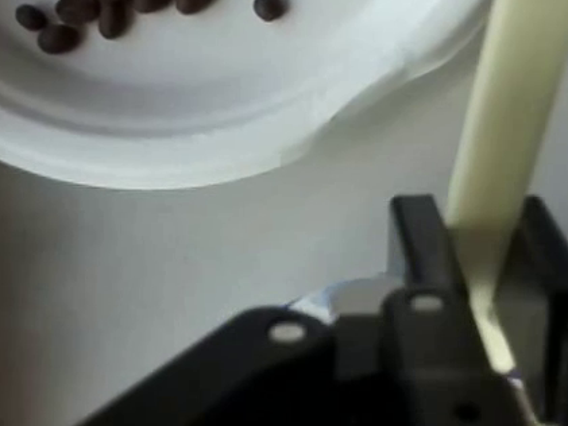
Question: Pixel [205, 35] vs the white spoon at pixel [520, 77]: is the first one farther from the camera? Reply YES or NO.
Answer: YES

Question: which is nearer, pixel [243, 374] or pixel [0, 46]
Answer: Pixel [243, 374]

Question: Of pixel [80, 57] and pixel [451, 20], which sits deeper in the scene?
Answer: Pixel [80, 57]

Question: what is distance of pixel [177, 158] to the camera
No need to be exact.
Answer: 26 cm

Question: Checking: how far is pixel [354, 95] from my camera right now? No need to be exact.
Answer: 25 cm

